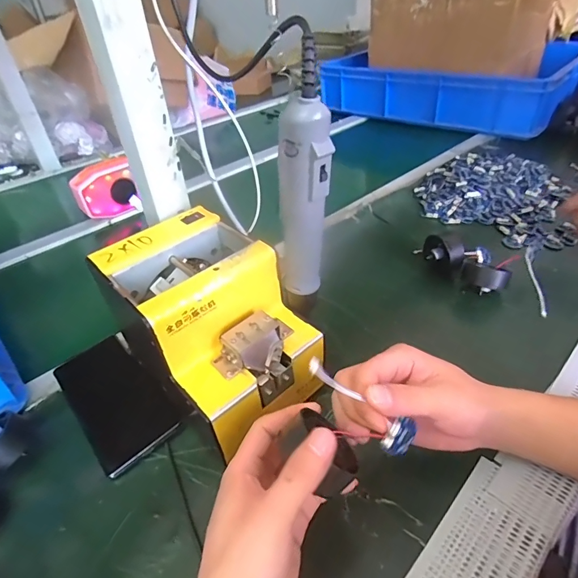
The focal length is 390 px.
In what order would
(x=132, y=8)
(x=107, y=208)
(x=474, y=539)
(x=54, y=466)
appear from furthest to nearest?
1. (x=107, y=208)
2. (x=54, y=466)
3. (x=132, y=8)
4. (x=474, y=539)

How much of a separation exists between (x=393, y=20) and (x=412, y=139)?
0.277 meters

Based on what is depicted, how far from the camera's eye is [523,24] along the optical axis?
0.868 meters

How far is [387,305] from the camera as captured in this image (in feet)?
1.644

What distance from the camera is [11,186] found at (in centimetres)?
92.6

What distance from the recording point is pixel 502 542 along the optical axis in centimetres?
28.3

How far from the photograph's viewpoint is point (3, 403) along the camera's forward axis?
39.1 centimetres

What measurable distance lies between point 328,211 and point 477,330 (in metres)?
0.877

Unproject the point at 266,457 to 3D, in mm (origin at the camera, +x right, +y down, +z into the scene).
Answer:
(-15, 113, 264)

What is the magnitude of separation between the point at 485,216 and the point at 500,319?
0.229m

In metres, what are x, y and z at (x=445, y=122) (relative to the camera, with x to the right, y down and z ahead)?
(0.376, -0.400, 0.946)

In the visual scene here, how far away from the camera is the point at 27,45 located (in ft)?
2.670

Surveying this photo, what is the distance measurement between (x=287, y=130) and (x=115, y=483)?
323 mm

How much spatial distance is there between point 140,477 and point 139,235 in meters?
0.217

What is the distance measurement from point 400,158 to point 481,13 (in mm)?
349

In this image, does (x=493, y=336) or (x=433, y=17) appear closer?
(x=493, y=336)

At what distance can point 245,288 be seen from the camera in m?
0.332

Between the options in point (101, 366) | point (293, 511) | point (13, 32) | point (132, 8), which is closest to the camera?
point (293, 511)

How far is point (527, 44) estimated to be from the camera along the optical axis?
902 millimetres

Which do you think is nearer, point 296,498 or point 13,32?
point 296,498

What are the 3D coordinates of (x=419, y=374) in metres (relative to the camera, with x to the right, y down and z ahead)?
(0.091, 0.060, 0.275)

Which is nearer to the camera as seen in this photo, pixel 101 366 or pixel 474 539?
pixel 474 539

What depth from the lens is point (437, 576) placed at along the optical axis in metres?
0.272
